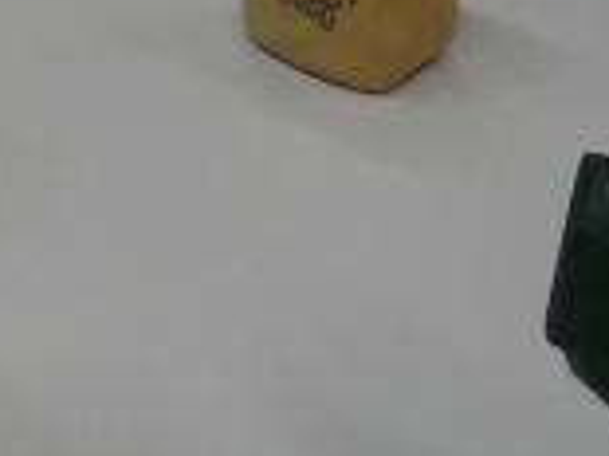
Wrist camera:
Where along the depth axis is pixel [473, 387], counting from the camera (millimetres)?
Close to 240 millimetres.
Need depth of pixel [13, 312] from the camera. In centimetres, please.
I'd say 23.6 centimetres.
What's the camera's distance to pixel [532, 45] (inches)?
I'd estimate 15.2 inches.
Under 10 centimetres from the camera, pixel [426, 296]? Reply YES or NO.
NO
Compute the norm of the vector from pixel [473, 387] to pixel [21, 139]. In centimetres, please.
It comes to 17.1 centimetres.
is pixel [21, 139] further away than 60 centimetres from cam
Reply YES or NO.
NO
